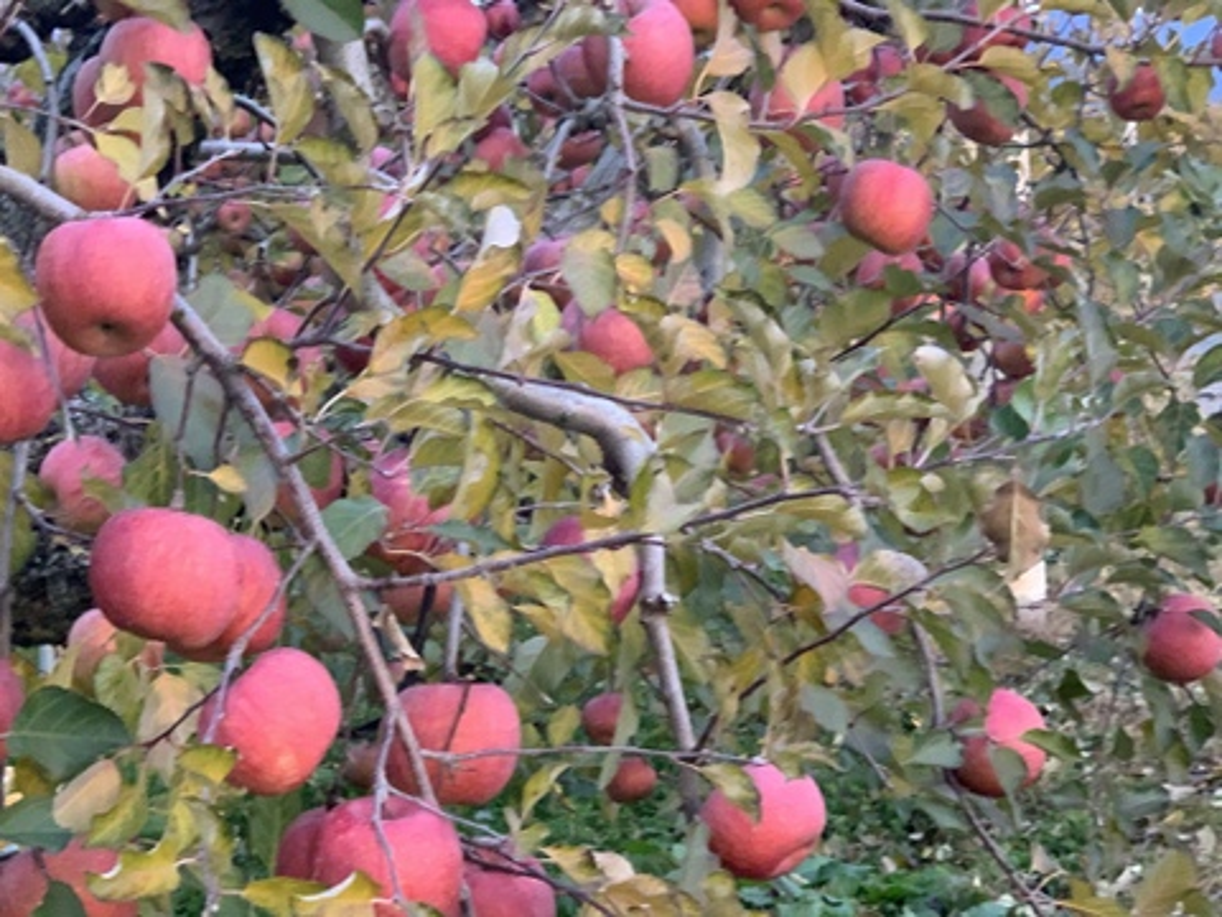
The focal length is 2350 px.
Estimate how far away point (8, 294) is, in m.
1.197
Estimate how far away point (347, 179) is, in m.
1.304
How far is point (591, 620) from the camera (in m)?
1.309
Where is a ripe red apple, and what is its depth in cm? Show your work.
Position in the image: (166, 574)
Edges: (95, 541), (235, 610)
Size in the image = sqrt((235 - 95)^2 + (610 - 541)^2) = 156 px
Real size: about 8.3 cm
Depth = focal length * real size / size in the image = 2350 * 8.3 / 156 = 125.0 cm
